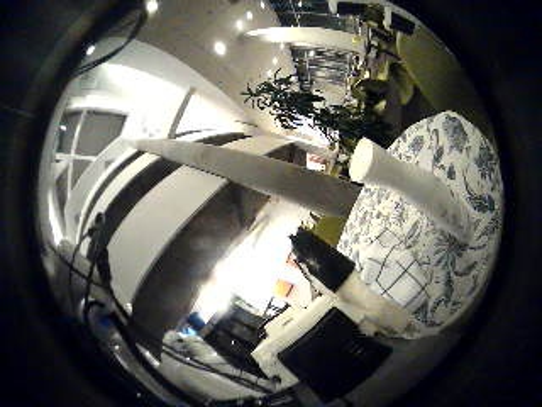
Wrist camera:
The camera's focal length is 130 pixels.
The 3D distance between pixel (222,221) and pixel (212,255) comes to 0.8 m.
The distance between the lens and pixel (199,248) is 2.1 m.
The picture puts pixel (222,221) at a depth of 2.5 m.
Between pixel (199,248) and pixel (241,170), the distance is 1.6 m.
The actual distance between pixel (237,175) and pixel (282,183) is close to 0.8 m.
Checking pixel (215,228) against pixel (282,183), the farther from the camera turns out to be pixel (215,228).
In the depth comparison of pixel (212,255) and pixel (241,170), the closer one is pixel (241,170).
